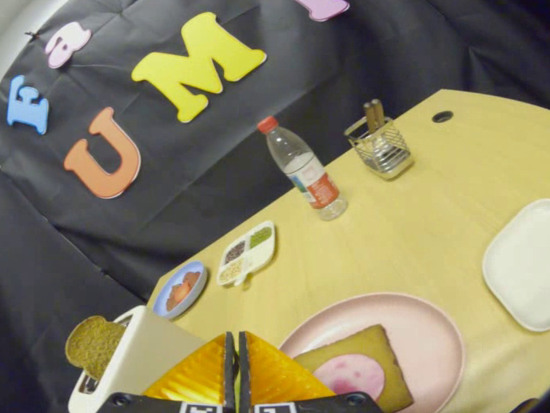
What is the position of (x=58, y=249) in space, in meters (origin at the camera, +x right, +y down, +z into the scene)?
(-0.835, 0.181, 0.725)

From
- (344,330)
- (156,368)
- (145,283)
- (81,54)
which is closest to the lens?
(156,368)

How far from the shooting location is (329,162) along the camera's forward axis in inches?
32.34

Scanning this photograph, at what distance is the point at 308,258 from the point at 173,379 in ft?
1.262

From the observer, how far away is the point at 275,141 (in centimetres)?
42.2

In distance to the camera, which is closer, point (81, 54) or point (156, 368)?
point (156, 368)

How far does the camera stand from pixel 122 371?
0.164 meters

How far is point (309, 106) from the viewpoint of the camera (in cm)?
73.7

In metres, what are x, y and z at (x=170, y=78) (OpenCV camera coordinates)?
(-0.318, -0.481, 0.679)

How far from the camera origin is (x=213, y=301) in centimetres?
51.2

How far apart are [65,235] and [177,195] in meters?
0.536

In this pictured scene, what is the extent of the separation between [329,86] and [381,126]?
41.4 cm

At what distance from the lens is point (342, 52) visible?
65.1 cm

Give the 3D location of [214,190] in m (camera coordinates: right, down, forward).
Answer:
(-0.199, -0.064, 0.841)

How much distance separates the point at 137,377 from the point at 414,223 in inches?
16.43

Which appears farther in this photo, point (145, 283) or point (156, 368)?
point (145, 283)

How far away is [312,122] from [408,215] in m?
0.512

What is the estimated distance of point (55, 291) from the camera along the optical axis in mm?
626

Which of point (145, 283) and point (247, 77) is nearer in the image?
point (247, 77)

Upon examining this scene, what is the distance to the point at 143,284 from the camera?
92.8cm

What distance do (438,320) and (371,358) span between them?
0.078 meters

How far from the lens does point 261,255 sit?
536 millimetres

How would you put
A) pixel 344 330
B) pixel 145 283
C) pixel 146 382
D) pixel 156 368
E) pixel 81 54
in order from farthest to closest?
1. pixel 145 283
2. pixel 81 54
3. pixel 344 330
4. pixel 156 368
5. pixel 146 382
